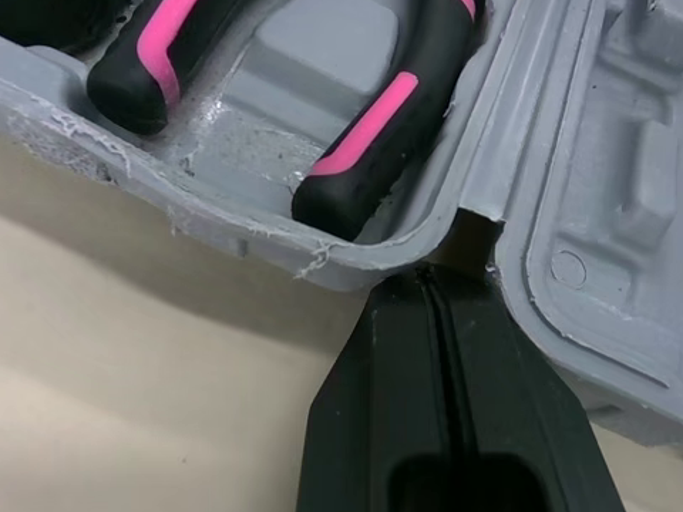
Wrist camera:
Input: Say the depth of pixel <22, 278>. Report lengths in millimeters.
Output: 99 mm
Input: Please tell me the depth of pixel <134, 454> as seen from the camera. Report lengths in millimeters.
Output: 90 mm
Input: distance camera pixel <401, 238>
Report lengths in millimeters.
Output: 85 mm
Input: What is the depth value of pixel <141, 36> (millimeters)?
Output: 88 mm
